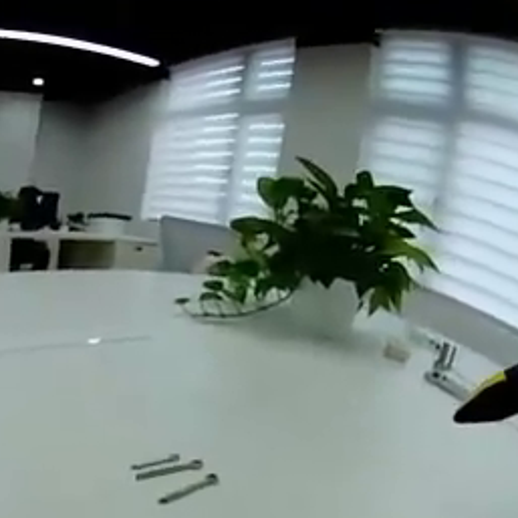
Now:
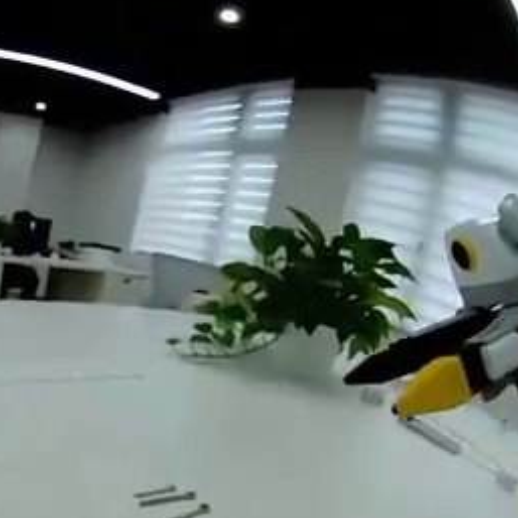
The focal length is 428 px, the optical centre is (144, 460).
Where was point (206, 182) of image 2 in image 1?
[213, 145]
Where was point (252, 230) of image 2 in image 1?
[260, 183]
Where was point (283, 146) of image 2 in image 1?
[289, 105]
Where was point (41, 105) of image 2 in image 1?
[38, 81]
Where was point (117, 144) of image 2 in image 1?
[120, 113]
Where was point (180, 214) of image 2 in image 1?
[189, 179]
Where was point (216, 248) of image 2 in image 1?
[228, 210]
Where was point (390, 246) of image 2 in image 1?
[406, 193]
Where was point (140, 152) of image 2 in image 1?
[143, 120]
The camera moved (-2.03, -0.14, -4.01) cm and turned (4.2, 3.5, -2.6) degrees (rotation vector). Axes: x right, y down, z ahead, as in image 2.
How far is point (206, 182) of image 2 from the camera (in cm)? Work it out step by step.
Match in image 1: (213, 145)
Lens distortion: too large to triangulate
Depth by eye ≈ 304.8 cm
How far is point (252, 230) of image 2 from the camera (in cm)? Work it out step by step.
Match in image 1: (260, 183)
Lens distortion: too large to triangulate
Depth by eye ≈ 81.6 cm
